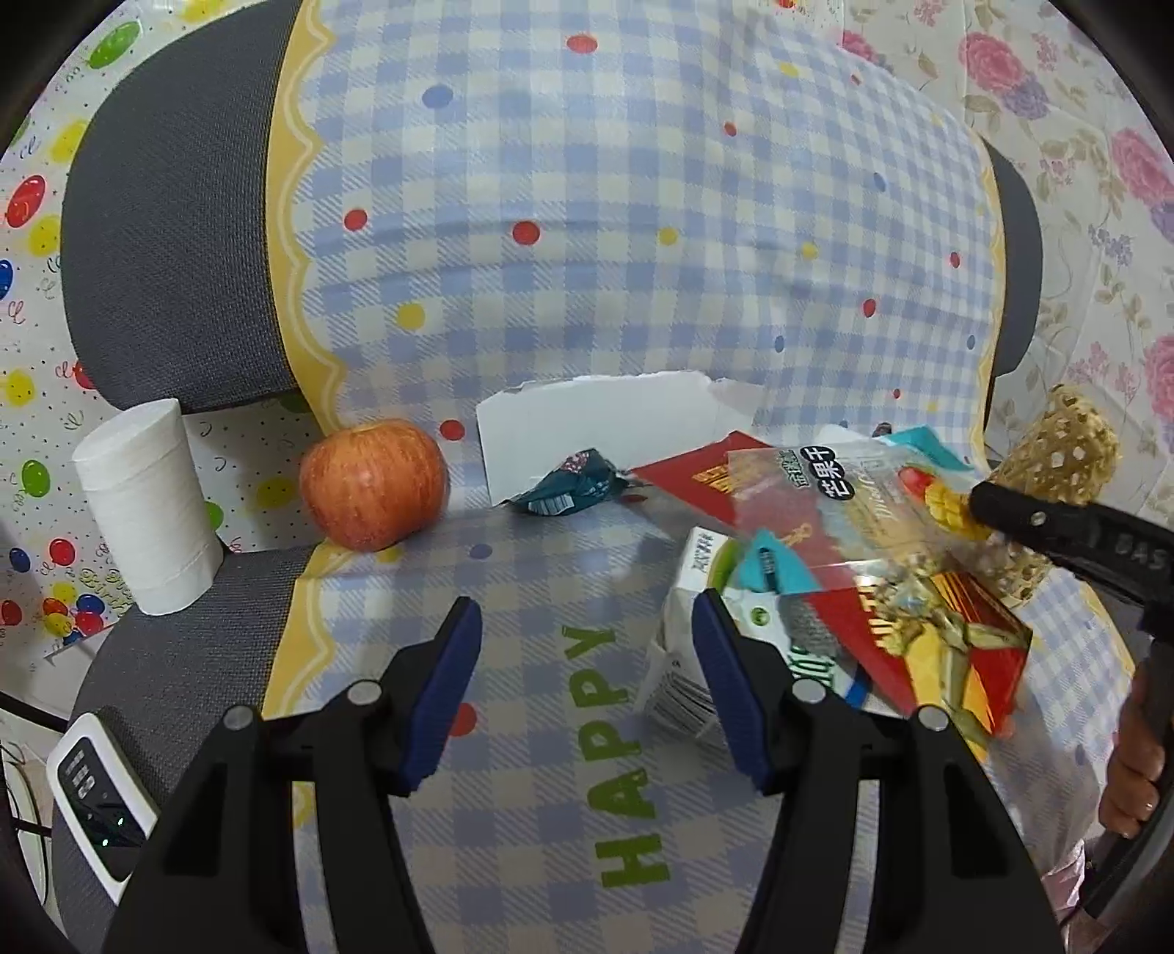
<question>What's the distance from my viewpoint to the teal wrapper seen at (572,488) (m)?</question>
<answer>0.25 m</answer>
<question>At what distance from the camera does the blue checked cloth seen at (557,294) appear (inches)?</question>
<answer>8 in</answer>
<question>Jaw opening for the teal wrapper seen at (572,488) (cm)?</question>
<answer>3 cm</answer>
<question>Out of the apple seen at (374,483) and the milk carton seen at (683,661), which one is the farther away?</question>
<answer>the apple</answer>
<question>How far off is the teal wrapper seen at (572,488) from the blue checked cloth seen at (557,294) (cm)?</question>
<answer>10 cm</answer>
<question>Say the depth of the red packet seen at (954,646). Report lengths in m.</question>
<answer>0.12 m</answer>
